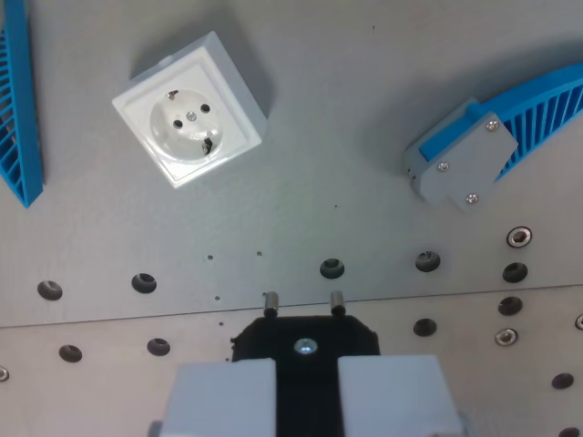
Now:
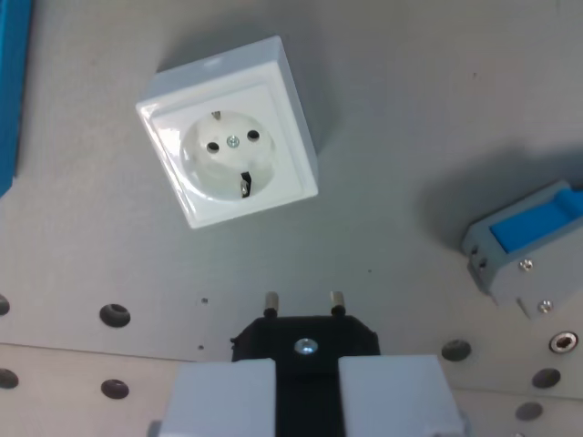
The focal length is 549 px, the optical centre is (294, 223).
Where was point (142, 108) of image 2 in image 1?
[117, 102]
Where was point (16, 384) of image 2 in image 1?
[81, 357]
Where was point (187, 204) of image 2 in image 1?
[165, 169]
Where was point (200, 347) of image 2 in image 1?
[217, 297]
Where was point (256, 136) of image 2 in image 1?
[207, 108]
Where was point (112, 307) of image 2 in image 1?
[140, 277]
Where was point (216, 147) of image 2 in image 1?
[180, 124]
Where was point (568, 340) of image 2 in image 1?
[524, 235]
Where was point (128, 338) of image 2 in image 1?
[159, 300]
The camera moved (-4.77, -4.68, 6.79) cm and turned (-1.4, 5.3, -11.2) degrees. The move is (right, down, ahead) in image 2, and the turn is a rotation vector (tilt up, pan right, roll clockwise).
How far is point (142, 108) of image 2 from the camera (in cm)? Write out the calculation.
Match in image 1: (117, 102)
Lens distortion: small
With the camera's turn undone = (117, 102) rotated by (1.4, -5.3, 11.2) degrees = (88, 45)
Parallax in y = 45 - 108 = -63 px
Pixels from centre = 45 - 223 = -178 px
Depth = (focal length * move down - pixels from centre * move ahead) / parallax = (549 * (-4.68) - (-178) * 6.79) / (-63) = (-2569.32 - (-1208.62)) / (-63) = -1360.7 / (-63) = 21.6 cm
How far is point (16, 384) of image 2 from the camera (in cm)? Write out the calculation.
Match in image 1: (81, 357)
Lens distortion: small
With the camera's turn undone = (81, 357) rotated by (1.4, -5.3, 11.2) degrees = (0, 298)
Parallax in y = 298 - 384 = -86 px
Pixels from centre = 298 - 223 = 75 px
Depth = (focal length * move down - pixels from centre * move ahead) / parallax = (549 * (-4.68) - 75 * 6.79) / (-86) = (-2569.32 - 509.25) / (-86) = -3078.57 / (-86) = 35.8 cm
